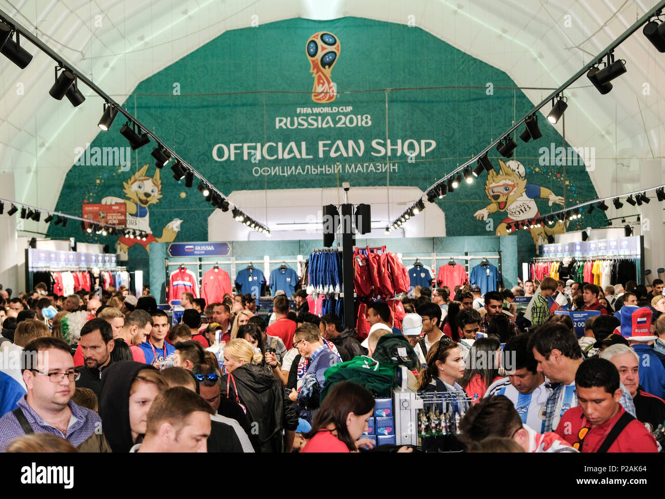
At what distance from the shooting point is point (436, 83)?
66.1ft

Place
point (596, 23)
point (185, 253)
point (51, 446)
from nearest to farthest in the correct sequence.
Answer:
point (51, 446)
point (596, 23)
point (185, 253)

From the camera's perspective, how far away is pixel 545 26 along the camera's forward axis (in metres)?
17.0

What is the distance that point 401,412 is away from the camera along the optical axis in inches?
132

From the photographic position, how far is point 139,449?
2.53 m

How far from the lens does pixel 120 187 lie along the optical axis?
20.5m

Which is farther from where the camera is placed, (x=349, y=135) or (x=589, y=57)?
(x=349, y=135)

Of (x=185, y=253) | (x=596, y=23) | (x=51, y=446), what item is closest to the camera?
(x=51, y=446)

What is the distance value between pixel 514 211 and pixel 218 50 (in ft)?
30.9

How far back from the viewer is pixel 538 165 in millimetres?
19927

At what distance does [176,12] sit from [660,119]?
12.0 metres

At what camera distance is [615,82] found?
51.7 feet

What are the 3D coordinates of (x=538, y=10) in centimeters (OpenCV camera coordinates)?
(484, -561, 1679)

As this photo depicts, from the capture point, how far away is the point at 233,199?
20.0 metres

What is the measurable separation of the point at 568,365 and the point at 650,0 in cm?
1024

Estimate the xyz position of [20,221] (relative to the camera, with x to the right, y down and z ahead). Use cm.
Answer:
(-799, -73, 1834)

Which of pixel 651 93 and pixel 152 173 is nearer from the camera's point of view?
pixel 651 93

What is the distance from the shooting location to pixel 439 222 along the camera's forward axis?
62.5 ft

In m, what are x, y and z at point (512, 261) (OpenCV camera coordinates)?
(4.36, 0.28, 17.29)

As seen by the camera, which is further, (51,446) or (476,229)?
(476,229)

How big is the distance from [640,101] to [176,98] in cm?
1218

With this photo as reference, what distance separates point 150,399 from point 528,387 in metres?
1.93

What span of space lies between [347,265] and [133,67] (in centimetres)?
1420
